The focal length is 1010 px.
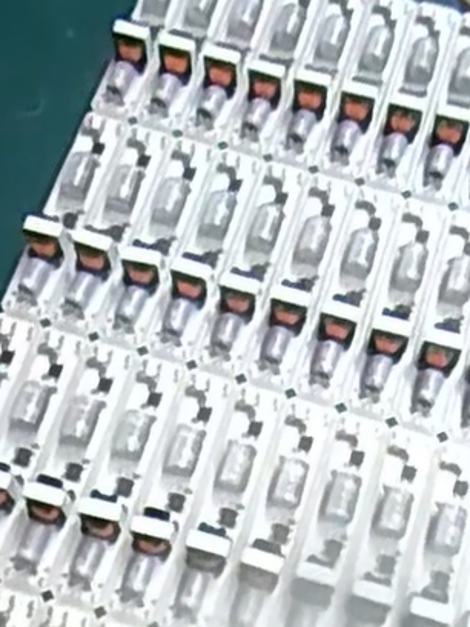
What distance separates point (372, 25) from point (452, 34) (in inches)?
1.04

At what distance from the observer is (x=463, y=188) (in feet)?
1.04

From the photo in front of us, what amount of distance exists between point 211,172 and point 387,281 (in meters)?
0.07

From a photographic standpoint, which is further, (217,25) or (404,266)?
(217,25)

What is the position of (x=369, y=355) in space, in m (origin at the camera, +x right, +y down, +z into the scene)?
(0.039, 0.012, 0.288)

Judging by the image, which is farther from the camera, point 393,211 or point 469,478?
point 393,211

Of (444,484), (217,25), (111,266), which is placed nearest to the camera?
(444,484)

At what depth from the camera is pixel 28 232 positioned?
0.993ft

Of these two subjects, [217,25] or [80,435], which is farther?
[217,25]

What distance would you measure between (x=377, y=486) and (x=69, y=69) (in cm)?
17.3

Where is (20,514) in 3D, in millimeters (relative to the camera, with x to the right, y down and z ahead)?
(-58, 54, 271)

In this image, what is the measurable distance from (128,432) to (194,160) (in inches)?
3.76

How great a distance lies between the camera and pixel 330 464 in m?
0.28

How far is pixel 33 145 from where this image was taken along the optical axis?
1.076 ft

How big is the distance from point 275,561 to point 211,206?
11.5 cm

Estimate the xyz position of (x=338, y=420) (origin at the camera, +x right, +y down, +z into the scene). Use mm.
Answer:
(30, 31, 284)

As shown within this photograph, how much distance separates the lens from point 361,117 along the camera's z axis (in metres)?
0.33

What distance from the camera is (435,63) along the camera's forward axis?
0.33 metres

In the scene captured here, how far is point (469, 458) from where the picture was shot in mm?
277

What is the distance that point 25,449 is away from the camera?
28.2 centimetres

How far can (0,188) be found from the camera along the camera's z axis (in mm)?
320

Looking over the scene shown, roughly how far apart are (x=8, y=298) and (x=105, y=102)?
2.93 inches

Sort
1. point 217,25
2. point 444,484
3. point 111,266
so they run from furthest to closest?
point 217,25
point 111,266
point 444,484
